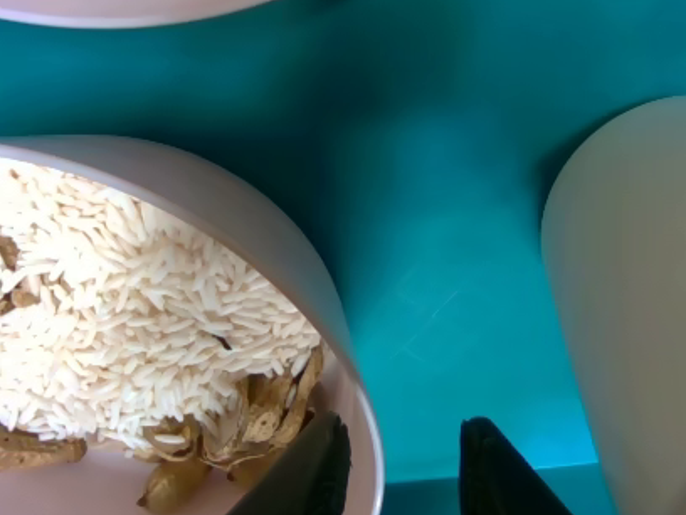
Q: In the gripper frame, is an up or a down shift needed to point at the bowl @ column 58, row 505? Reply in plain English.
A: To aim directly at the bowl @ column 58, row 505, the end effector must shift, in its own frame, down.
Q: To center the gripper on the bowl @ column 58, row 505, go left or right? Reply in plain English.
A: To bring the tool in line with the bowl @ column 58, row 505, nudge it left.
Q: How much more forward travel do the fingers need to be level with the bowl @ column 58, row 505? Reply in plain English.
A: The fingertips would come level with the bowl @ column 58, row 505 after a forward move of 2.4cm.
